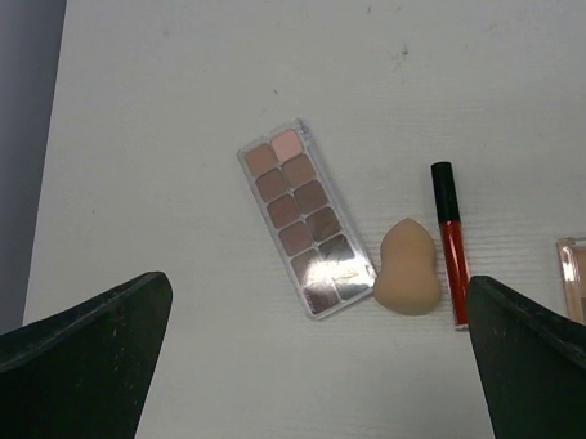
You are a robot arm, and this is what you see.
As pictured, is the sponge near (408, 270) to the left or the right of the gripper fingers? right
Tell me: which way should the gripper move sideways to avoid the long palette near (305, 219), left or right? right
